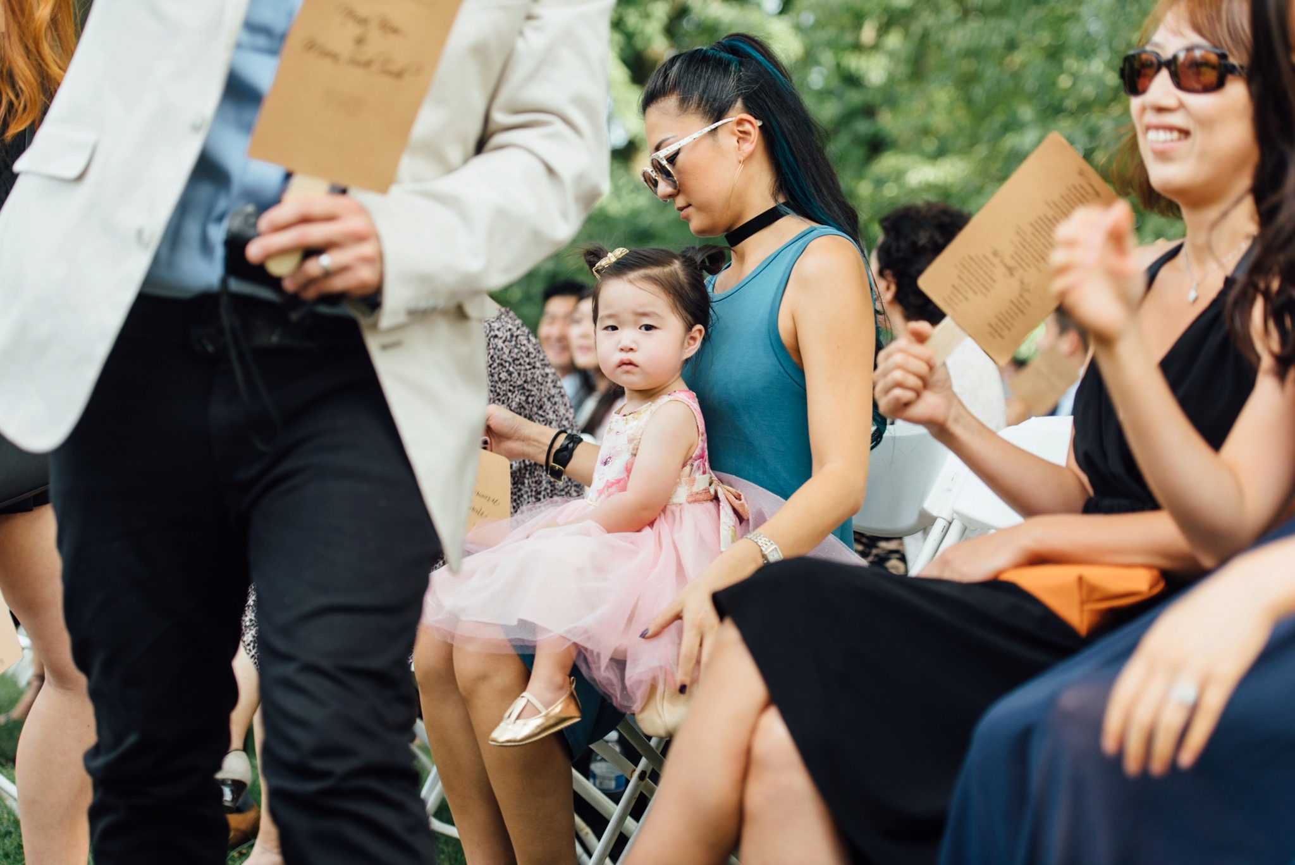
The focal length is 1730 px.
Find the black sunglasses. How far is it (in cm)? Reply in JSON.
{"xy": [1180, 68], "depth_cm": 168.7}
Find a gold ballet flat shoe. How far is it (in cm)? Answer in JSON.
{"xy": [536, 722], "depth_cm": 191.0}
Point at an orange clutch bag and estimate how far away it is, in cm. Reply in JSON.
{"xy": [1087, 589], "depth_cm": 167.3}
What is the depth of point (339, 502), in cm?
150.9
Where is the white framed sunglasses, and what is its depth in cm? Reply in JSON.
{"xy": [663, 154], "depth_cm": 216.4}
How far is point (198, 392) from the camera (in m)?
1.55
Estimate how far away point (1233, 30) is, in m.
1.67
